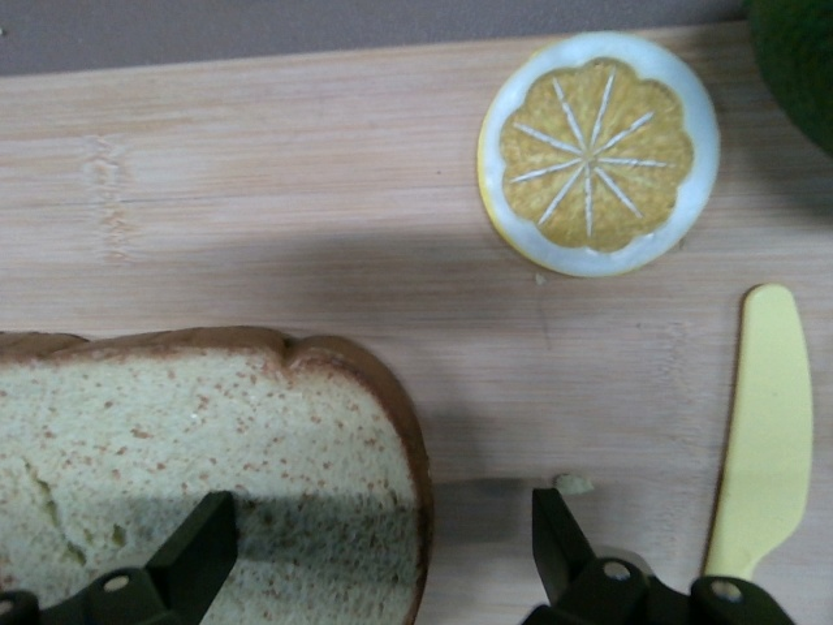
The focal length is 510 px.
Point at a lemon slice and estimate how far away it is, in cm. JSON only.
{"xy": [600, 146], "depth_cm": 12.4}
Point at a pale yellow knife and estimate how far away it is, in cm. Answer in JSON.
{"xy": [762, 500], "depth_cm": 14.1}
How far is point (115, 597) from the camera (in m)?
0.099
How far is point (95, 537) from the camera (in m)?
0.152
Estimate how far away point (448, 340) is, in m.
0.143
